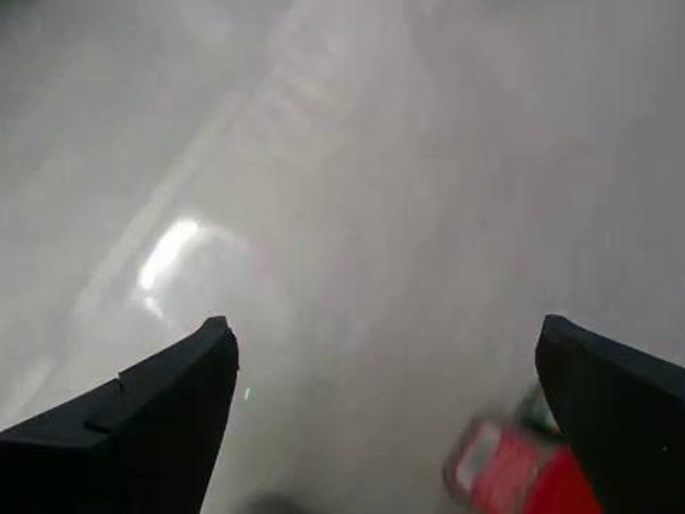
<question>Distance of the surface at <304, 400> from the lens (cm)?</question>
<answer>24 cm</answer>
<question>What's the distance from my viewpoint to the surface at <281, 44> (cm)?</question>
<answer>26 cm</answer>
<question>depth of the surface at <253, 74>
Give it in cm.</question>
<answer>26 cm</answer>
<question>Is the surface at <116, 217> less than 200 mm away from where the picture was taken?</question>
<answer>nope</answer>
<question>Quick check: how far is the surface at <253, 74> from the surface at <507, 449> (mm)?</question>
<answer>243 mm</answer>
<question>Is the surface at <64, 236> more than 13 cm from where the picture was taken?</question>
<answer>yep</answer>
